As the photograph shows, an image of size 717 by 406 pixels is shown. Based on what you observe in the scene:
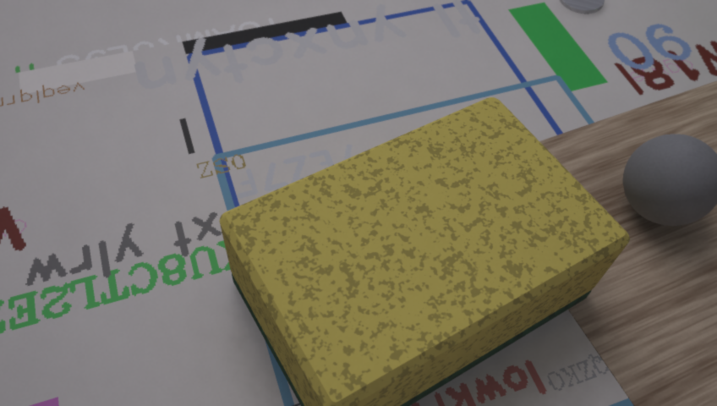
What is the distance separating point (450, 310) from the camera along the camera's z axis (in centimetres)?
16.2

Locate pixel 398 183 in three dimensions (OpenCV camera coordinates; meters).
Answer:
(0.012, -0.005, 0.184)

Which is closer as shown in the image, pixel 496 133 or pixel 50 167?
pixel 496 133

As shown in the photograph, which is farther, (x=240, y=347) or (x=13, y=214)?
(x=13, y=214)

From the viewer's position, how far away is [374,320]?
159 mm

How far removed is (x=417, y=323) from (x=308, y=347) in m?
0.028

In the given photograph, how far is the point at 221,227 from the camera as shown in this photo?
0.573 ft

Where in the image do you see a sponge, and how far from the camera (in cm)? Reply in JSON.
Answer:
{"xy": [417, 258], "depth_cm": 17.0}

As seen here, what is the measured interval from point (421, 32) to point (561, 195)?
4.85 inches

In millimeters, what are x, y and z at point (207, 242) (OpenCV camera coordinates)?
(-50, 13, 213)

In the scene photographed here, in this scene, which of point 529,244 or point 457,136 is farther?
point 457,136

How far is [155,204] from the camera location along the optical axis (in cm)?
22.0

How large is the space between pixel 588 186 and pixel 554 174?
53 millimetres

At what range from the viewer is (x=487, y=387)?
18.9cm

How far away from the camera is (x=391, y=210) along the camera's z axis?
0.585 feet

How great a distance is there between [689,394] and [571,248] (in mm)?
63

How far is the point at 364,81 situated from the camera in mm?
260

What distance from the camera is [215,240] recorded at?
0.213 meters
